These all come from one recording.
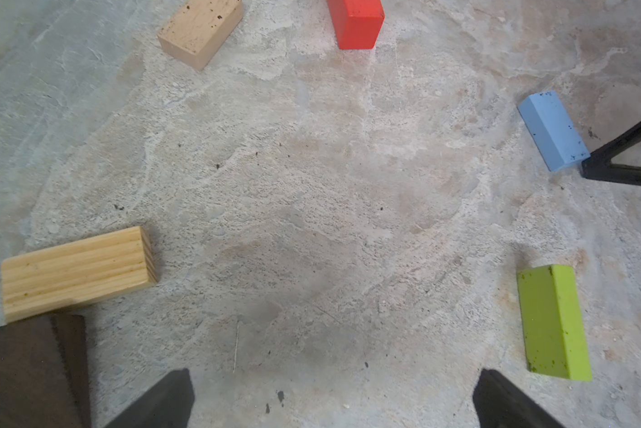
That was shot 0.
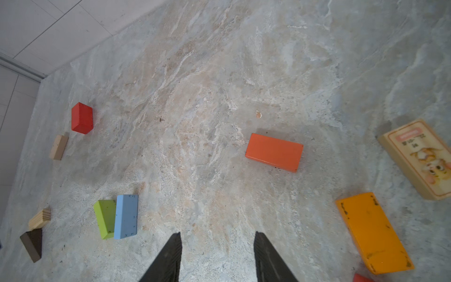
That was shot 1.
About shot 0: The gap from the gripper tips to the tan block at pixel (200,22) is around 0.225 metres.
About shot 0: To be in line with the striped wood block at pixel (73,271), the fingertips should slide 0.126 metres left.
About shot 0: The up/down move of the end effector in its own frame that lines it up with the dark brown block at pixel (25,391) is 0.036 metres down.
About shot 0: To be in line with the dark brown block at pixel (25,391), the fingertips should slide 0.132 metres left.
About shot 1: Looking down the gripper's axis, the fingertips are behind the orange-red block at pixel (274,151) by 0.102 metres.
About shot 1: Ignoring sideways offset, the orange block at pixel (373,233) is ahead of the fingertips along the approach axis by 0.029 metres.
